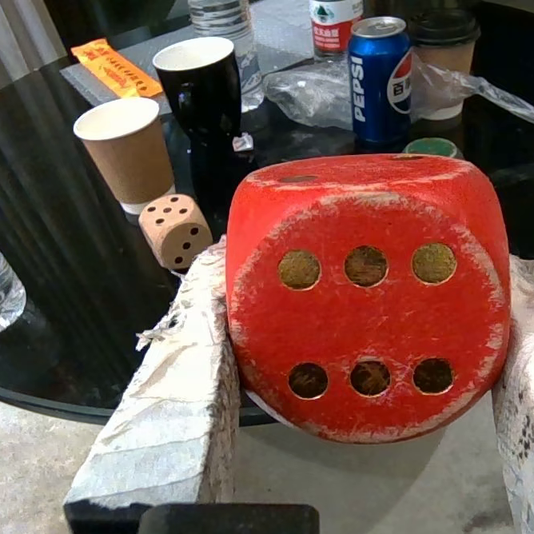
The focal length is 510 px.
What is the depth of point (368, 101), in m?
0.546
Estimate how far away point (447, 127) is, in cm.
59.2
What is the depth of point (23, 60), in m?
1.502
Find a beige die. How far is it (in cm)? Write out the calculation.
Location: (176, 232)
Opposite edges: (149, 246), (205, 218)
Size in the image = √((205 − 149)² + (246 − 218)²) = 63 px
Real size ≈ 5.3 cm
Depth = focal length × real size / size in the image = 510 × 5.3 / 63 = 42.9 cm
